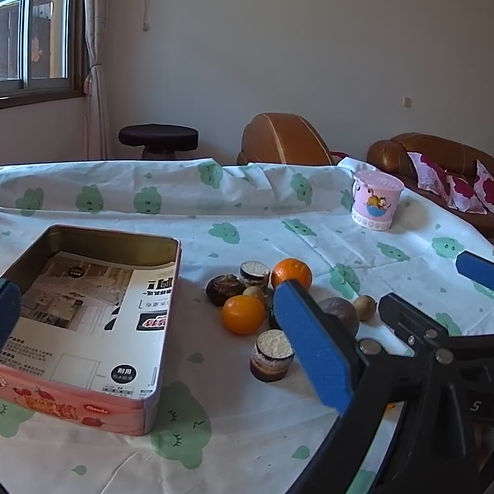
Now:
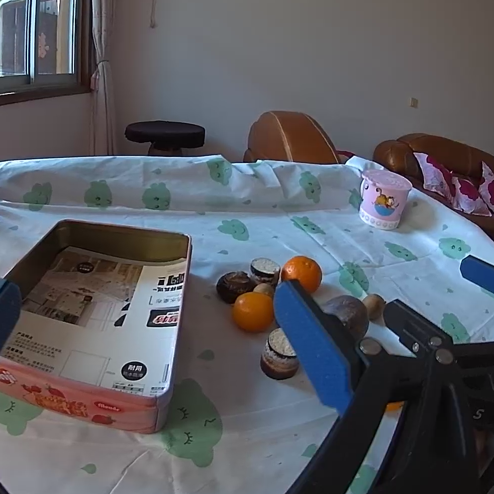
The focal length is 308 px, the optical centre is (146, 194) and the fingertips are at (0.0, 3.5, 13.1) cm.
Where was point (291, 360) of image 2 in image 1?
[280, 362]
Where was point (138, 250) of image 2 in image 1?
[128, 254]
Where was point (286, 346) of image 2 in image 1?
[275, 348]
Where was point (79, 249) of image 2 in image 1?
[70, 254]
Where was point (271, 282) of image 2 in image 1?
[260, 284]
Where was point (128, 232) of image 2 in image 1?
[119, 237]
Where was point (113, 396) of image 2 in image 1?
[102, 399]
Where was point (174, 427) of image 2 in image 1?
[163, 430]
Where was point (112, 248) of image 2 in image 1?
[103, 252]
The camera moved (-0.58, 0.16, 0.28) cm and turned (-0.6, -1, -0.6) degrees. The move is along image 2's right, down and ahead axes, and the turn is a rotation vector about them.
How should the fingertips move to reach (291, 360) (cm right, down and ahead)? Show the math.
In image 1: (280, 362)
Lens distortion: too large to triangulate
Depth by eye ≈ 18.1 cm
Right of the camera ≈ 10.5 cm
Down from the camera ≈ 12.0 cm
From the fingertips = (right, down, depth) − fingertips = (10.5, 12.0, 18.1) − (0.0, 3.5, 13.1) = (10.5, 8.5, 5.0) cm
If I closed now, would that point be between the fingertips? no
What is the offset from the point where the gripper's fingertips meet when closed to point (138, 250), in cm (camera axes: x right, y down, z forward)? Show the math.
In image 1: (128, 254)
Lens distortion: small
Without the rotation = (128, 254) rotated by (0.6, 1, 0.6) degrees = (133, 250)
Shift in x = 133 − 138 = -5 px, too small to triangulate
Depth by eye ≈ 33.7 cm
Right of the camera = (x − centre x) × depth ÷ focal length = (138 − 146) × 33.7 ÷ 308 = -0.9 cm
Down from the camera = (y − centre y) × depth ÷ focal length = (250 − 194) × 33.7 ÷ 308 = 6.1 cm
From the fingertips = (right, down, depth) − fingertips = (-0.9, 6.1, 33.7) − (0.0, 3.5, 13.1) = (-0.9, 2.6, 20.6) cm
If I closed now, would that point be between the fingertips? no
